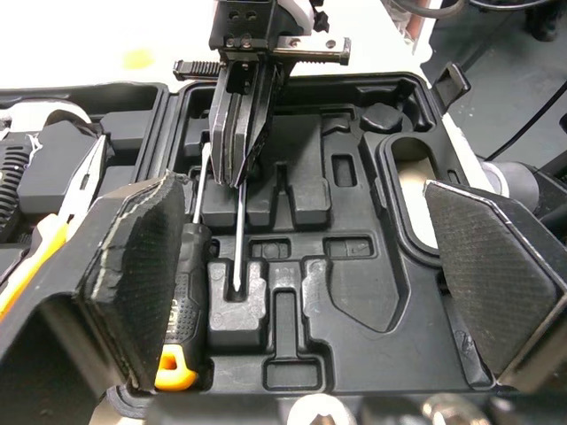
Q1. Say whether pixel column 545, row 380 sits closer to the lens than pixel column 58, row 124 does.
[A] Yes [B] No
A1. A

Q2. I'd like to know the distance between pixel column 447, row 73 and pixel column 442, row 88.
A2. 0.011 m

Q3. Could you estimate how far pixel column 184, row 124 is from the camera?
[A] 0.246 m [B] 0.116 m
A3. A

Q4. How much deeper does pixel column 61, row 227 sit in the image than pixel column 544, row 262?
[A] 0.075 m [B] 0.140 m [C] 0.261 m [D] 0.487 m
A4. B

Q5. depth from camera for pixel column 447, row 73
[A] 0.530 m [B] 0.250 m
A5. B

